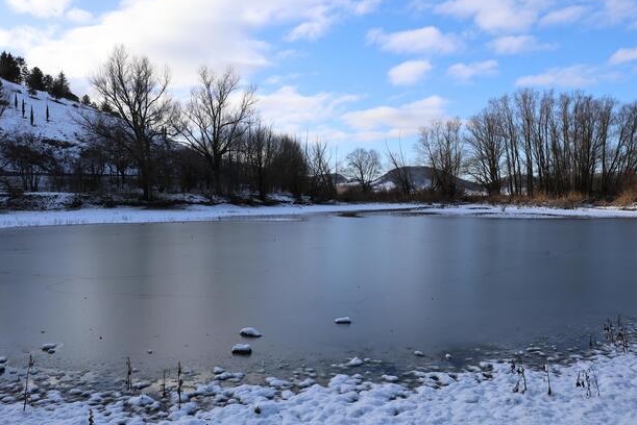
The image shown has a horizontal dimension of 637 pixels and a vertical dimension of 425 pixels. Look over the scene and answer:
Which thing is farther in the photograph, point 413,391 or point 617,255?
point 617,255

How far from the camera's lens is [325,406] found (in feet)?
13.7

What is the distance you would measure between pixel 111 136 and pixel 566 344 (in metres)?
38.1

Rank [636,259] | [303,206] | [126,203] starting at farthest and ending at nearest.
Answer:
[303,206] → [126,203] → [636,259]

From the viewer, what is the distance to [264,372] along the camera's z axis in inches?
198

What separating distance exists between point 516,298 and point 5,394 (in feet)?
24.1

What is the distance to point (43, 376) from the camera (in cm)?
484

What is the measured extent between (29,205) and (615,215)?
4032 cm

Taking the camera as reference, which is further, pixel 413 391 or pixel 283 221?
pixel 283 221

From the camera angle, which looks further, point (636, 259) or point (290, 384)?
point (636, 259)

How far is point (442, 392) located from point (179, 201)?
3808cm

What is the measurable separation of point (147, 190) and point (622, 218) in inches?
1333

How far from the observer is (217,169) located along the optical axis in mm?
47812

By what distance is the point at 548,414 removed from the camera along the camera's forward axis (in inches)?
160

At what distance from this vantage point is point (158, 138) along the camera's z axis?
41.9 meters

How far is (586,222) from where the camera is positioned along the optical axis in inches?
1109

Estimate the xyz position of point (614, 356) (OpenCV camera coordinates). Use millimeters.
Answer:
(3264, 1593, 5440)

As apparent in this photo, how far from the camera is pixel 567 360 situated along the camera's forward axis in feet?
17.5

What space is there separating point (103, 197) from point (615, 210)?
3904cm

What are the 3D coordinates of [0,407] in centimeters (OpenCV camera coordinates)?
(-269, 165, 410)

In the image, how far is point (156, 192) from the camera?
42.2 m

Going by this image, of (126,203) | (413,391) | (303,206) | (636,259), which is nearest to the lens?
(413,391)

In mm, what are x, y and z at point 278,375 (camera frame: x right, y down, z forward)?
(-402, 1649, 4941)
